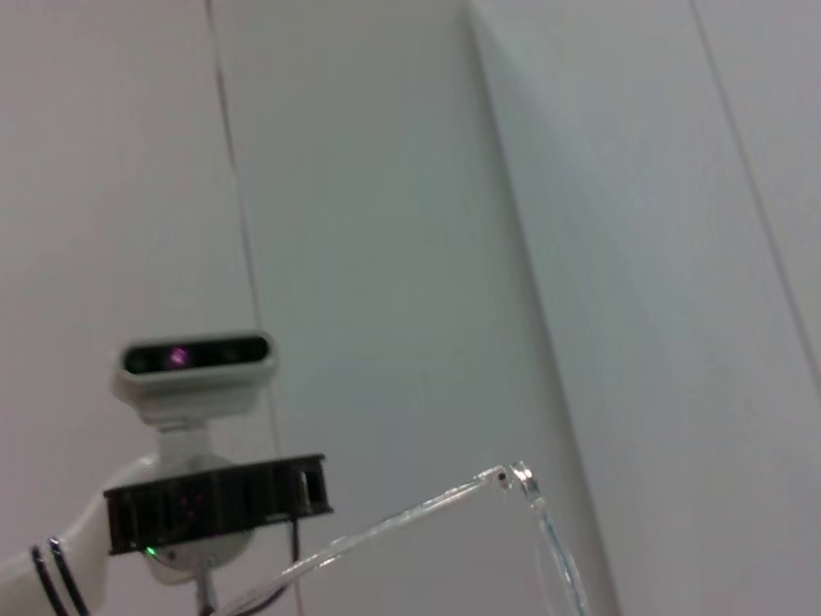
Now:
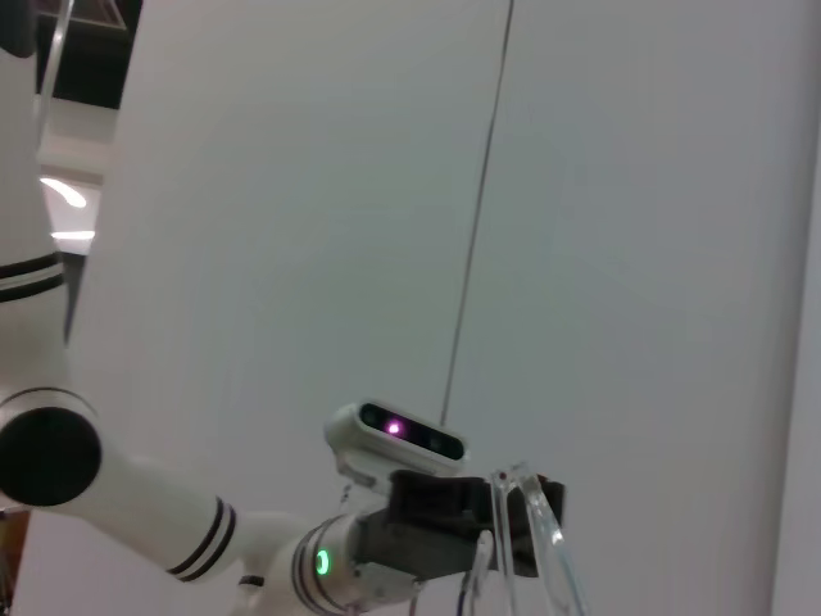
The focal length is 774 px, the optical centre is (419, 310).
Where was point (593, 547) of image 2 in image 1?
[445, 564]
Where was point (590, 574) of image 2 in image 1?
[451, 588]
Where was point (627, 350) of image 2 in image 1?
[421, 387]
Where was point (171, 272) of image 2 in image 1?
out of view
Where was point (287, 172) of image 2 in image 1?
[69, 327]
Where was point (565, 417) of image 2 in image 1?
[387, 461]
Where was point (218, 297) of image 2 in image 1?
[33, 462]
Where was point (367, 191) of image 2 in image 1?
[151, 322]
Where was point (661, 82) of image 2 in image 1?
[376, 163]
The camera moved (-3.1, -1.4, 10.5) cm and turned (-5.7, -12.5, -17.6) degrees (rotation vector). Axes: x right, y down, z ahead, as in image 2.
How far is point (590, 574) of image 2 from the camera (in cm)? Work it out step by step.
Same point in image 1: (451, 588)
Lens distortion: small
Corrected for the turn = (451, 588) rotated by (5.7, 12.5, 17.6) degrees = (544, 532)
Parallax in x = 544 - 590 = -46 px
Pixels from centre = 544 - 419 = 125 px
Depth = (focal length * move right - pixels from centre * move ahead) / parallax = (774 * (-3.1) - 125 * 10.5) / (-46) = (-2399.4 - 1312.5) / (-46) = -3711.9 / (-46) = 80.7 cm
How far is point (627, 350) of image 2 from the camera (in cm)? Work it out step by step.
Same point in image 1: (421, 387)
Lens distortion: small
Corrected for the turn = (421, 387) rotated by (5.7, 12.5, 17.6) degrees = (577, 335)
Parallax in x = 577 - 627 = -50 px
Pixels from centre = 577 - 419 = 158 px
Depth = (focal length * move right - pixels from centre * move ahead) / parallax = (774 * (-3.1) - 158 * 10.5) / (-50) = (-2399.4 - 1659) / (-50) = -4058.4 / (-50) = 81.2 cm
